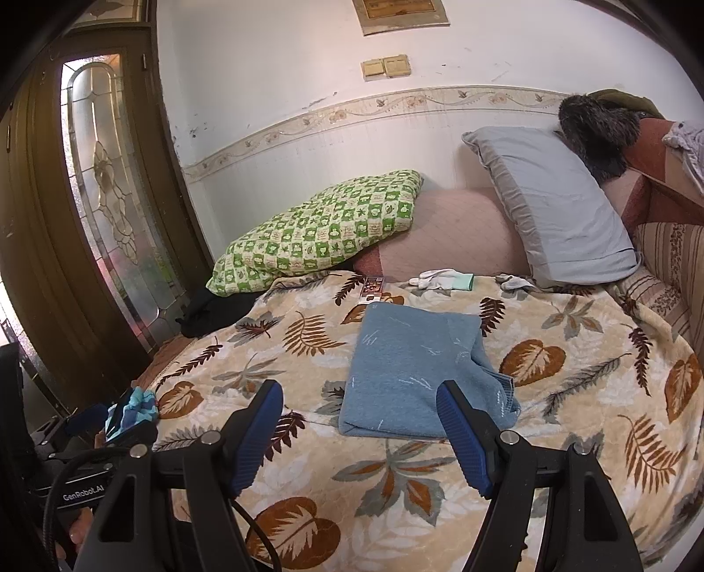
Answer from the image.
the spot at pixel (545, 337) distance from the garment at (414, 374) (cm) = 32.7
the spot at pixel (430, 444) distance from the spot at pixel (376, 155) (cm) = 95.0
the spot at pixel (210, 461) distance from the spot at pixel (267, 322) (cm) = 67.8
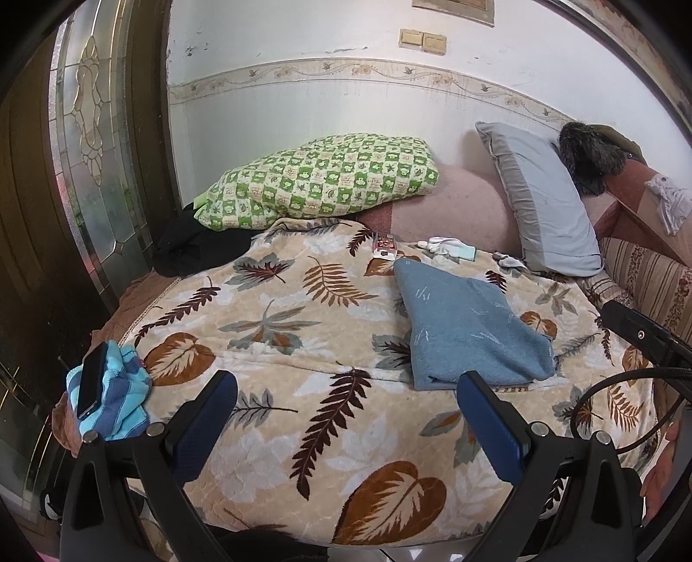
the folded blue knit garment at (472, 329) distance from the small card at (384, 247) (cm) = 38.3
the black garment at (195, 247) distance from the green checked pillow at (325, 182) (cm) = 37.1
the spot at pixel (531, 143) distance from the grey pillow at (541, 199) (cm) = 27.4
